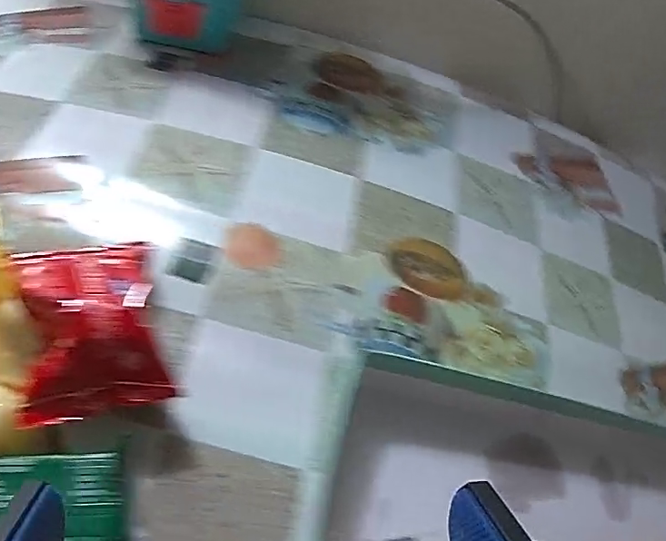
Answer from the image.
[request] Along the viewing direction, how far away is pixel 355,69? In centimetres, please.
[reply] It's 40.8 centimetres away.
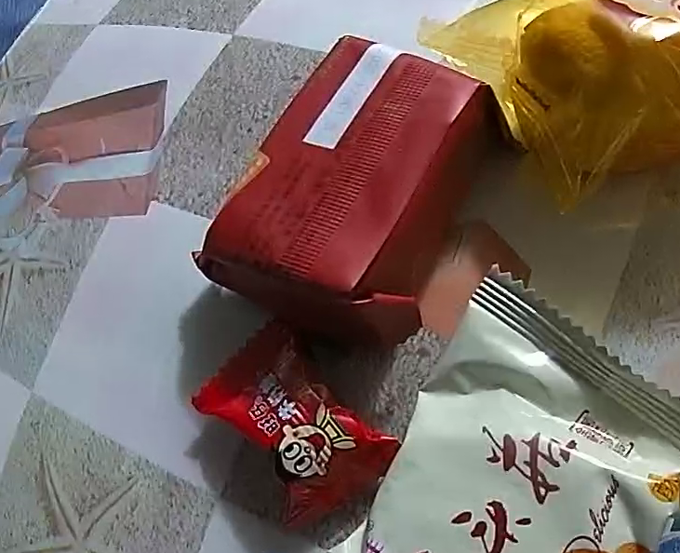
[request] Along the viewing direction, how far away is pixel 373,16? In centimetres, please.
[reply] It's 16.6 centimetres away.
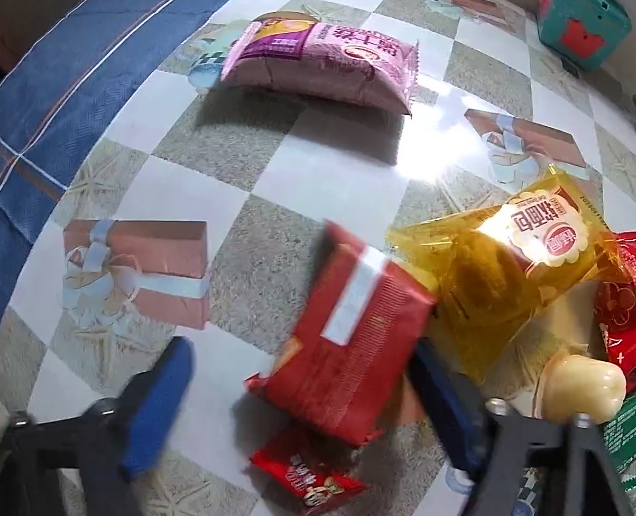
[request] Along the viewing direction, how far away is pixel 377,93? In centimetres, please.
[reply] It's 13.7 centimetres away.
